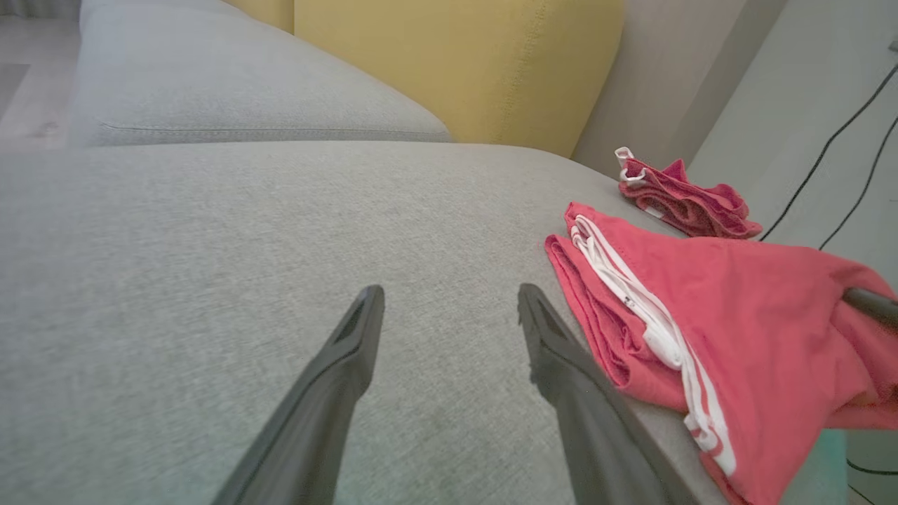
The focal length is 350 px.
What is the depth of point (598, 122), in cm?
84.0
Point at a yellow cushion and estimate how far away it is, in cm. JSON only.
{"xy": [500, 62], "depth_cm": 62.3}
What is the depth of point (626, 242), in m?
0.24
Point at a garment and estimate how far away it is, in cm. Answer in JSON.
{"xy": [706, 212], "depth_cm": 34.9}
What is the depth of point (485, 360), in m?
0.15
